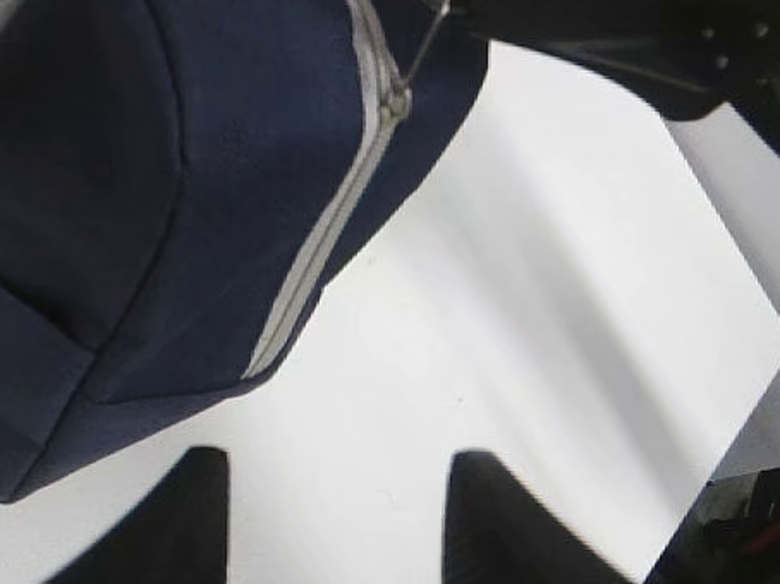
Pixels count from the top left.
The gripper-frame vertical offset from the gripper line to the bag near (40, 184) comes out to three centimetres up.
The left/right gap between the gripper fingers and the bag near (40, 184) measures seven centimetres to the left.
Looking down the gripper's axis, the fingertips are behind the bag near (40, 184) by ten centimetres.
